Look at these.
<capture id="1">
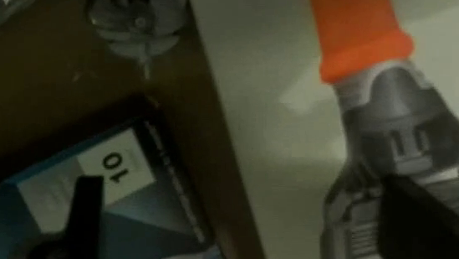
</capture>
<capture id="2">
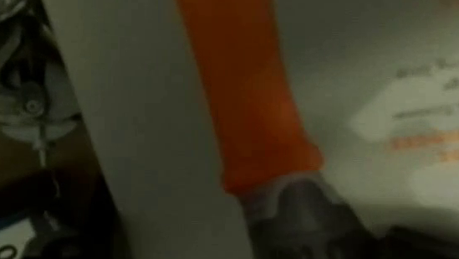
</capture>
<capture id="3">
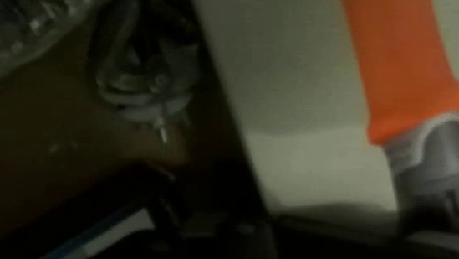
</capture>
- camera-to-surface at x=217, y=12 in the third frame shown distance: 121mm
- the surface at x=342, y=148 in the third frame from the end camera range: 164mm
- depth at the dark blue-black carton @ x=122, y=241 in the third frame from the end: 182mm
